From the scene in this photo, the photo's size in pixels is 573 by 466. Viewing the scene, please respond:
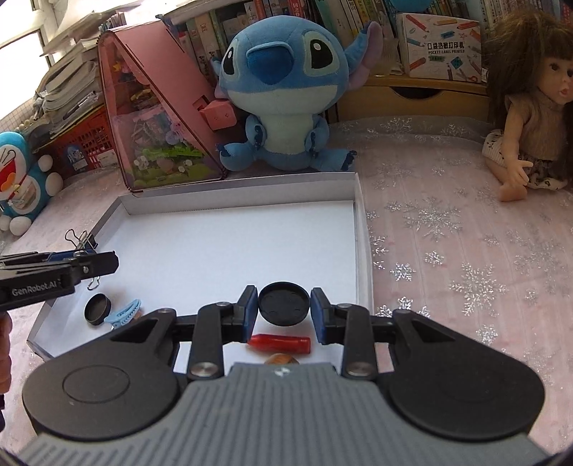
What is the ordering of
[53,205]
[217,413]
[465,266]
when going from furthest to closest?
[53,205], [465,266], [217,413]

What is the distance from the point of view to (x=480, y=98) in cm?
27.1

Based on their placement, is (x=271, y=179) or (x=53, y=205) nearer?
(x=271, y=179)

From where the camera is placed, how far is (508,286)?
0.155m

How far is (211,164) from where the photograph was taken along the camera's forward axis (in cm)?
33.2

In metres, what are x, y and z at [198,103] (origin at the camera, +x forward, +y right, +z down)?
(0.318, -0.114, -0.167)

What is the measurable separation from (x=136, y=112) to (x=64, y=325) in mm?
287

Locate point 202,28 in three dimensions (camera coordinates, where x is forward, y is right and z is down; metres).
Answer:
(0.318, -0.126, -0.312)

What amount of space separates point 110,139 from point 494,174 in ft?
2.072

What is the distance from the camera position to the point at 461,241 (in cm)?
19.9

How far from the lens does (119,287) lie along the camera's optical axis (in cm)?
23.4

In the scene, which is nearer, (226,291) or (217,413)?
(217,413)

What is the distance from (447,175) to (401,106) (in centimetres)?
12.6

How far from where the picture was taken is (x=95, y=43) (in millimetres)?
300

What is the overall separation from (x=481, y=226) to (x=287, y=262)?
7.42 inches

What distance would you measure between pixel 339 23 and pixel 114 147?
1.259 feet

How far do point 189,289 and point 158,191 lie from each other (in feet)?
0.476

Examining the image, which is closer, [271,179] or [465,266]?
[465,266]

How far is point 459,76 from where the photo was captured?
0.271 m

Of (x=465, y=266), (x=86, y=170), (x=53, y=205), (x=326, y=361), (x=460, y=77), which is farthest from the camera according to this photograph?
(x=86, y=170)

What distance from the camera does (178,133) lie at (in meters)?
0.312

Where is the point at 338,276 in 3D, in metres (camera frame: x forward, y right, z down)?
(0.202, 0.043, 0.037)

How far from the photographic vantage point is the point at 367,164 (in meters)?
0.301
